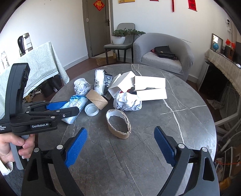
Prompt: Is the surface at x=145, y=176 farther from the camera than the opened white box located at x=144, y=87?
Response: No

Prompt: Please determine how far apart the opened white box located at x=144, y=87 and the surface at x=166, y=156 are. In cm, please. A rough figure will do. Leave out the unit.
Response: 15

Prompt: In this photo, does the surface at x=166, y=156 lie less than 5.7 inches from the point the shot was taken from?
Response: Yes

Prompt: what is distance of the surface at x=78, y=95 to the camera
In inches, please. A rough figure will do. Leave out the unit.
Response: 8

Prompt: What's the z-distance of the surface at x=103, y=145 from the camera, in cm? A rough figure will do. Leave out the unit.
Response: 14

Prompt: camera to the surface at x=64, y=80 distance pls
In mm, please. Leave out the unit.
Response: 663

